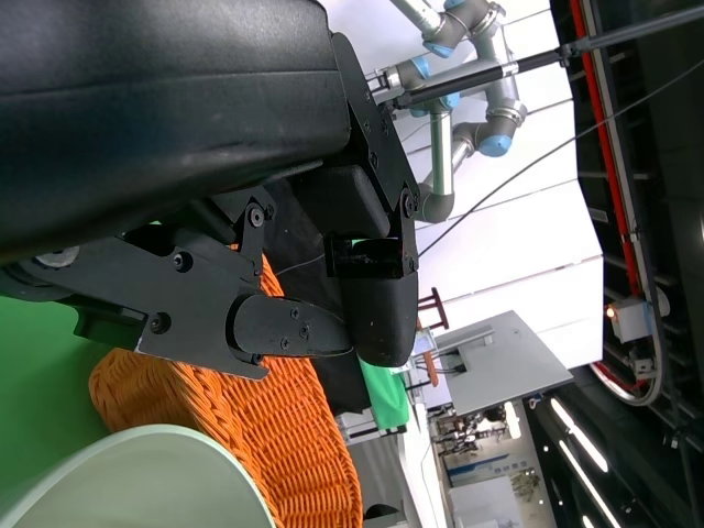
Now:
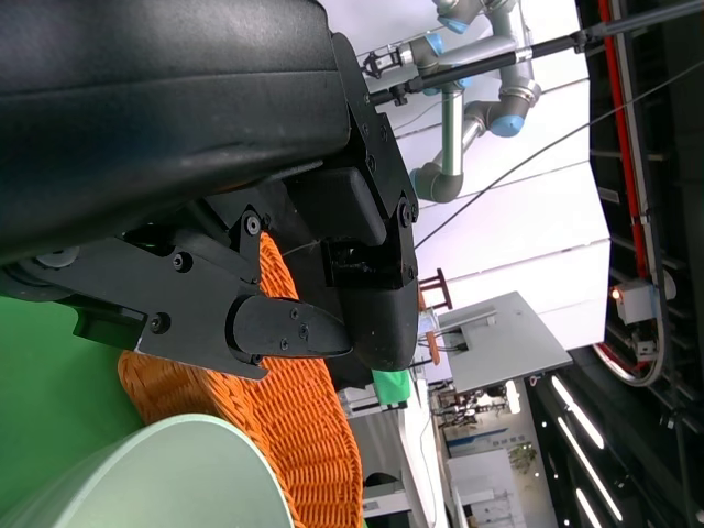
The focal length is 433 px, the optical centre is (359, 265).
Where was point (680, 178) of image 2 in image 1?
[666, 196]
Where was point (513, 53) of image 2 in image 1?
[499, 68]
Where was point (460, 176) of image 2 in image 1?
[451, 195]
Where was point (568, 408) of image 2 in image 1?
[569, 431]
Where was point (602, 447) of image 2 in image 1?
[606, 470]
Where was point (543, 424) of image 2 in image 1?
[545, 448]
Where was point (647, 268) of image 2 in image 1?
[639, 286]
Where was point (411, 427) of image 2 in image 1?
[412, 453]
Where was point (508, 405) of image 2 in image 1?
[509, 429]
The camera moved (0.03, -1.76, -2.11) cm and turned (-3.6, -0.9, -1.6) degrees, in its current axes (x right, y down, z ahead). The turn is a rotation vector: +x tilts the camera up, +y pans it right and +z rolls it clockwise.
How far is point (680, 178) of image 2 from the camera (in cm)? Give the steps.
In image 1: (666, 196)
Lens distortion: small
Without the rotation = (666, 196) rotated by (3.6, 0.9, 1.6) degrees = (682, 176)
Parallax in x = 682 - 680 = 2 px, too small to triangulate
Depth by eye ≈ 332.0 cm
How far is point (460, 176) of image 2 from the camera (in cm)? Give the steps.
In image 1: (451, 195)
Lens distortion: small
Without the rotation = (451, 195) rotated by (3.6, 0.9, 1.6) degrees = (462, 169)
Parallax in y = 169 - 176 = -7 px, too small to triangulate
Depth by eye ≈ 149.5 cm
